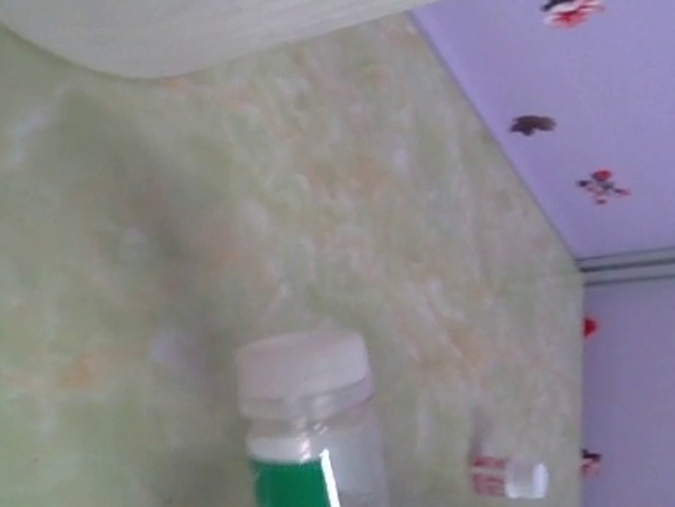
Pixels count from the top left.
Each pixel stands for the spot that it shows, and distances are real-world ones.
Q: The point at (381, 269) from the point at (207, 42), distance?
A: 0.223 m.
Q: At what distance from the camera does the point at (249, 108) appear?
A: 0.342 m.
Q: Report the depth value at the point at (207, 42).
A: 0.240 m.
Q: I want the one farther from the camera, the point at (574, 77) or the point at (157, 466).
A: The point at (574, 77).
